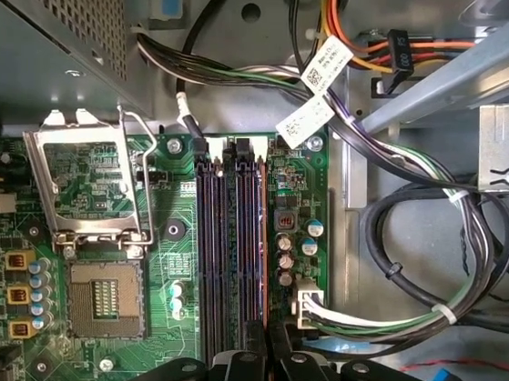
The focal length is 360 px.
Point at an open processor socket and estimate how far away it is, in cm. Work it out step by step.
Position in the image: (108, 295)
Opposite edges: (68, 301), (143, 299)
Span in pixels = sqrt((143 - 68)^2 + (301 - 299)^2) = 75 px
Physical span: about 4.0 cm
Distance from the camera = focal length * physical span / span in pixels = 360 * 4.0 / 75 = 19.2 cm
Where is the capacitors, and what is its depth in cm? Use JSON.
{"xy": [285, 243], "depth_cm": 17.7}
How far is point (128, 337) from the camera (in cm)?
19.2
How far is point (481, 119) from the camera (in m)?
0.14
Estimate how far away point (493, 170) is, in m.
0.14
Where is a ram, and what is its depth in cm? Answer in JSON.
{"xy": [263, 245], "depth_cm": 17.8}
